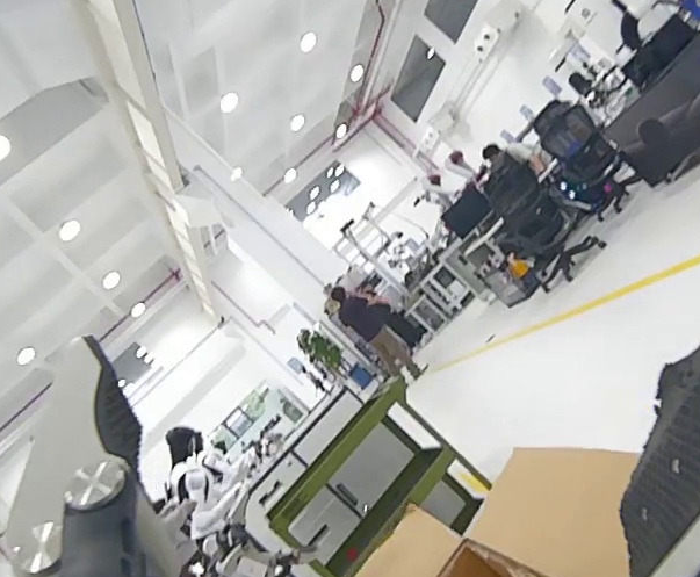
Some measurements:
lens-to-surface at (365, 518) distance = 7 feet
straight-line distance the surface at (421, 470) to the surface at (677, 166) = 11 feet
the surface at (317, 285) to the surface at (556, 408) dist = 12 feet
straight-line distance the surface at (365, 518) to the surface at (507, 71) = 18 feet
deeper object, the surface at (677, 166) vs the surface at (331, 175) = the surface at (331, 175)
depth at the surface at (317, 285) = 20 feet
the surface at (556, 408) depth estimate = 9 feet
nearest pick (the surface at (421, 470), the surface at (507, 71)) = the surface at (421, 470)
